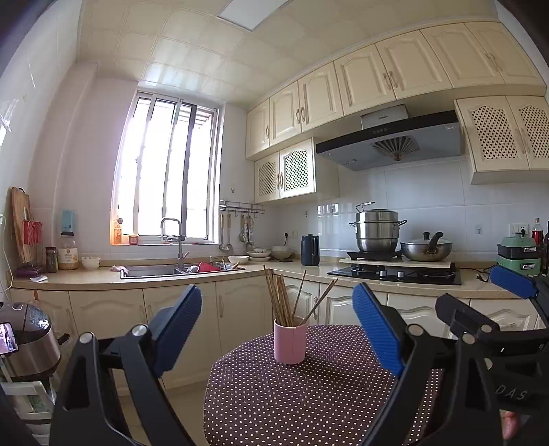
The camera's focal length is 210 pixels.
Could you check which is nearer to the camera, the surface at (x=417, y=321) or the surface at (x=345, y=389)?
the surface at (x=345, y=389)

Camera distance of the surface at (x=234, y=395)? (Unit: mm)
315mm

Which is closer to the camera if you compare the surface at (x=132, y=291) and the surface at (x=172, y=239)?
the surface at (x=132, y=291)

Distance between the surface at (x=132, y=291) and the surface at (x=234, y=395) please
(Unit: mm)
789mm

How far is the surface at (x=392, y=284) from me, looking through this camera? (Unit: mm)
829mm

